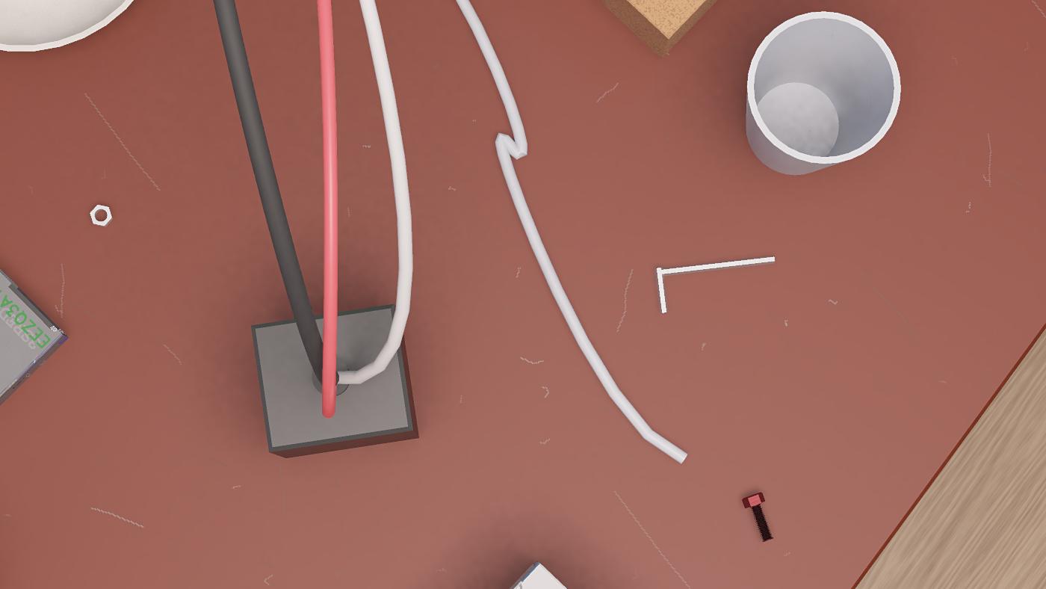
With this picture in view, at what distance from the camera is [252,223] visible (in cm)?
129.0

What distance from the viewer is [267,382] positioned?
118.1cm

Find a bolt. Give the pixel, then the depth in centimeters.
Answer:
[758,514], 127.3 centimeters

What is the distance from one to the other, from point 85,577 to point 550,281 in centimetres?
27.1

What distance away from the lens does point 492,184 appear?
129.3 cm

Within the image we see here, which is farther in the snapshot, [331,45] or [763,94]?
[763,94]

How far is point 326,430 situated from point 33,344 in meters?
0.176

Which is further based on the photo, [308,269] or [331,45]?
[308,269]

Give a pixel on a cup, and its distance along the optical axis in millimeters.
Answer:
[819, 93], 1295 millimeters

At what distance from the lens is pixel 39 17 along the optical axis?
4.226ft

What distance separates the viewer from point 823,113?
4.246 feet

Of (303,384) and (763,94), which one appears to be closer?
(303,384)

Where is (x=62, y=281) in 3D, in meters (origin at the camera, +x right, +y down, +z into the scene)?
(-0.229, -0.007, 1.286)

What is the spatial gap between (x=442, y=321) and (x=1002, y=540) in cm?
102.5

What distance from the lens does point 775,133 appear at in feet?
4.243

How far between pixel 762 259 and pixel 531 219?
4.59 inches

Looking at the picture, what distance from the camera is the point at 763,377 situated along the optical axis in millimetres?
1286

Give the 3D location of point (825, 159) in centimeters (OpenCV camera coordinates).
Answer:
(13.8, -6.1, 118.0)

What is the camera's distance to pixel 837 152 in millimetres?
1262
